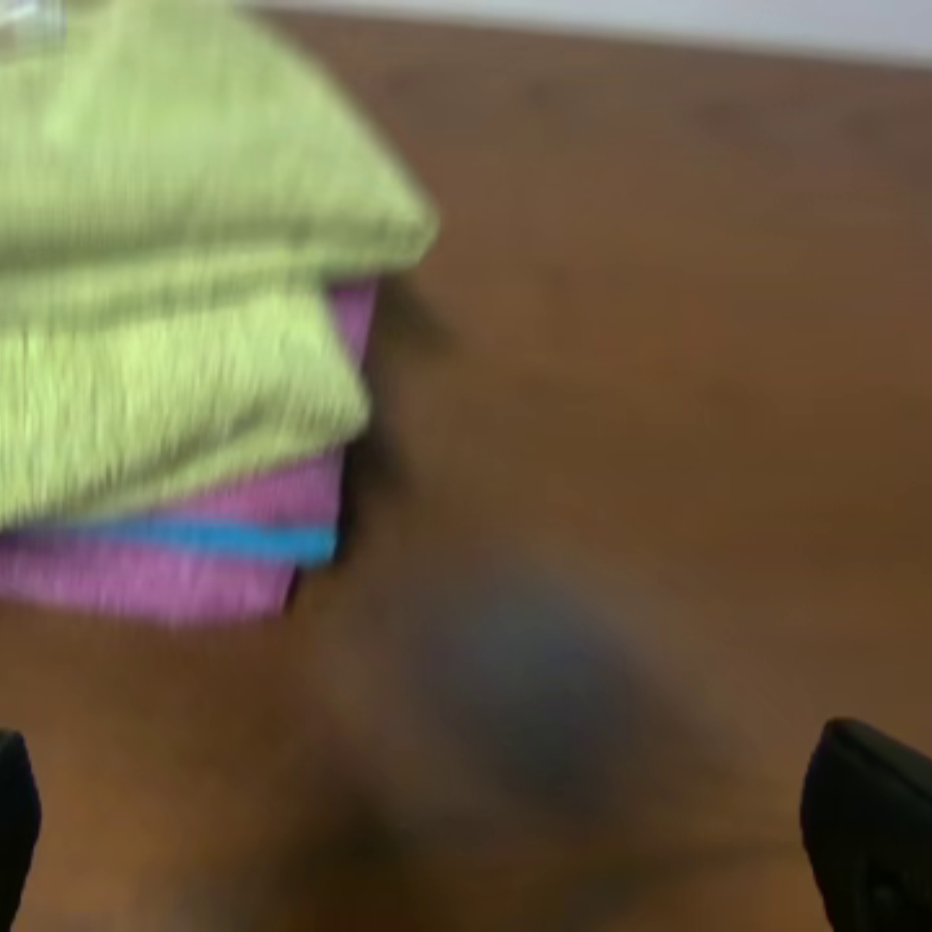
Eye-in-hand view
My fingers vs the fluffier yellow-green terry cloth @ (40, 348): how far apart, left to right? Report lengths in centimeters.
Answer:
9.6cm to the left
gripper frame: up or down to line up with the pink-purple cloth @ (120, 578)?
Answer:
down
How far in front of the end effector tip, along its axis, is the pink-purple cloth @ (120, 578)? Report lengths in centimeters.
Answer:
~16.2cm
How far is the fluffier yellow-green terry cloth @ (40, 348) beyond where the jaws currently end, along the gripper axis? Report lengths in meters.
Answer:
~0.142m
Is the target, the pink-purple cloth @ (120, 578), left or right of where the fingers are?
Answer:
left
